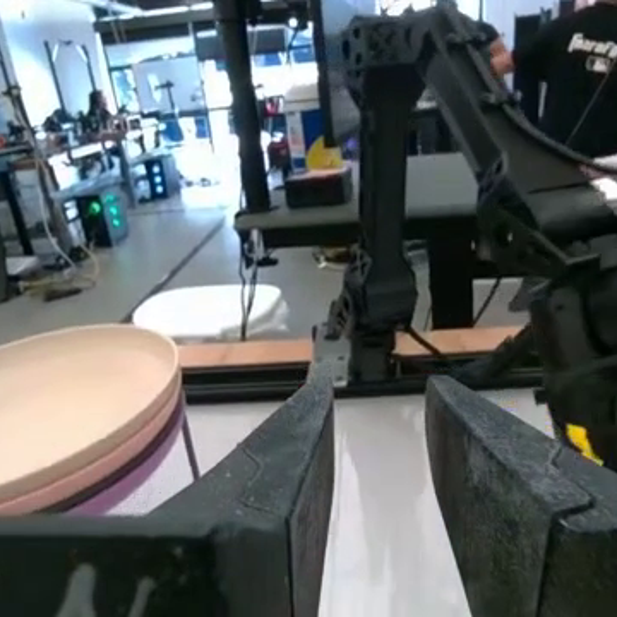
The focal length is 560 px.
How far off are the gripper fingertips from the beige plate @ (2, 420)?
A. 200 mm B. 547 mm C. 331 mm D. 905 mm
C
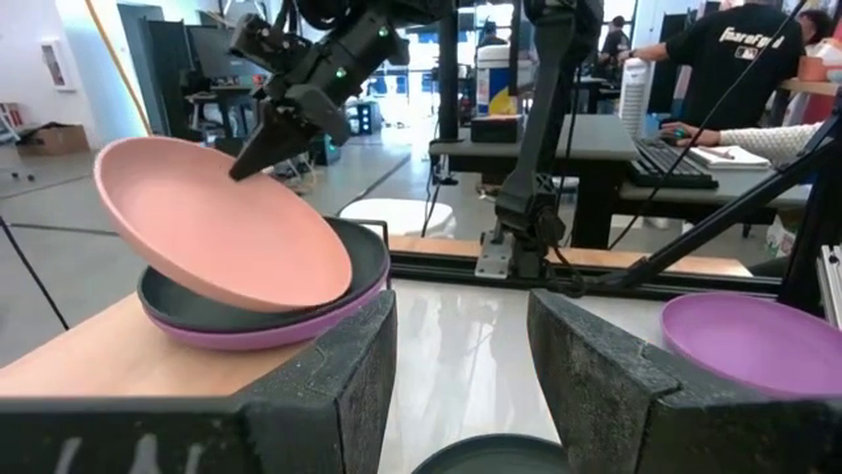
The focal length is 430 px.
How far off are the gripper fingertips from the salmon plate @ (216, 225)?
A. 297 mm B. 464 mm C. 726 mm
A
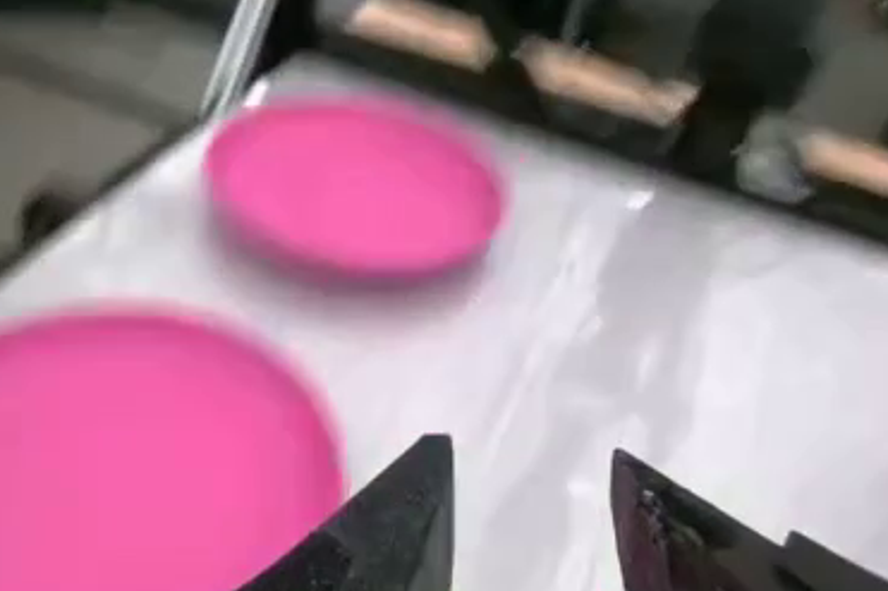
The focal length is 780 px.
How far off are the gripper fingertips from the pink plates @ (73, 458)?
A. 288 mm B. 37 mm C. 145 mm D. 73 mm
A
